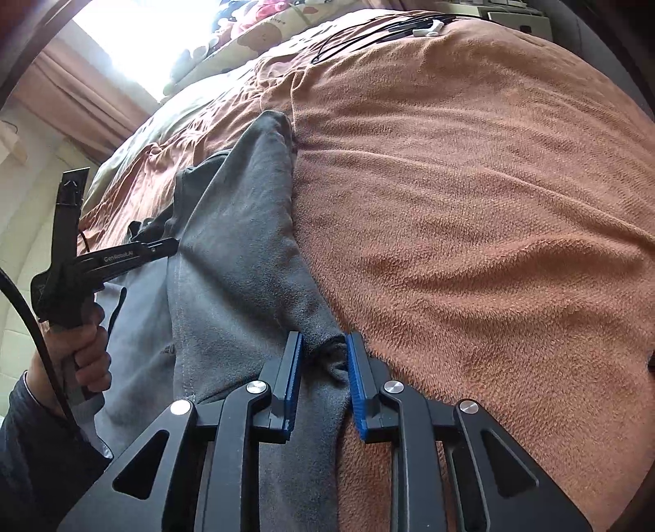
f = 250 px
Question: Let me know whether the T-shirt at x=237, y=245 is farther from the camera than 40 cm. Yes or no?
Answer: no

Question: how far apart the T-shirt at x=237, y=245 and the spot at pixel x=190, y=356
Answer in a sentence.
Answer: I'd say 9.6 cm.

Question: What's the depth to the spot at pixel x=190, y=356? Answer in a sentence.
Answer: It's roughly 17.6 cm from the lens.

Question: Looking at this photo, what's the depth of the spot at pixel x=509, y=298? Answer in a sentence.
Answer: The camera is 11.1 cm from the spot at pixel x=509, y=298.

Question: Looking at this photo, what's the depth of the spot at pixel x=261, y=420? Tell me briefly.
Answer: Depth: 7.0 cm.

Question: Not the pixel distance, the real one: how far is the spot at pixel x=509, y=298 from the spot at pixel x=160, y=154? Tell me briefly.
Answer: Estimated: 84.7 cm.

